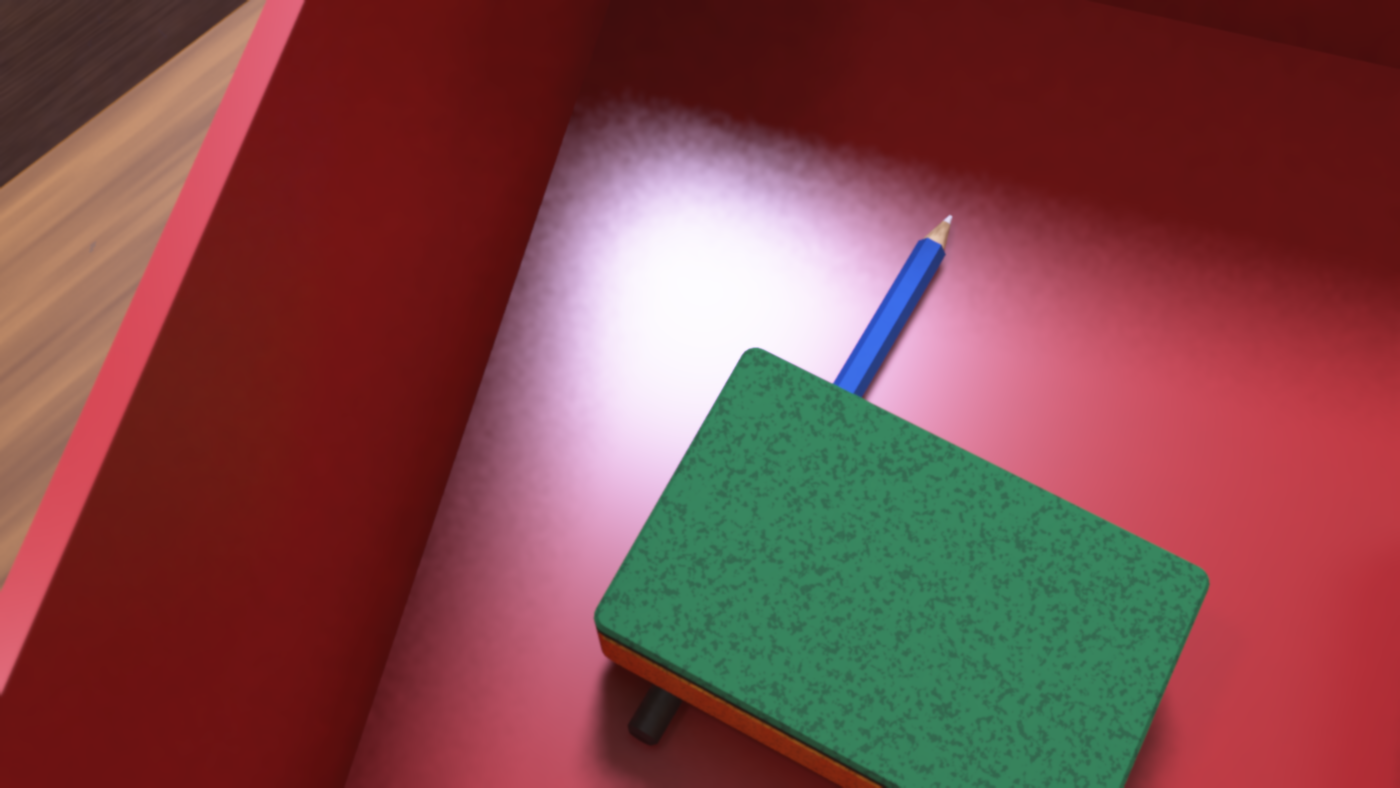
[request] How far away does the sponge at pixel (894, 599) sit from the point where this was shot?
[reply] 30.0cm
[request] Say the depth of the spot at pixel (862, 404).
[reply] 31.5cm
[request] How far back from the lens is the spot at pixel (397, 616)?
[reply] 33.2cm
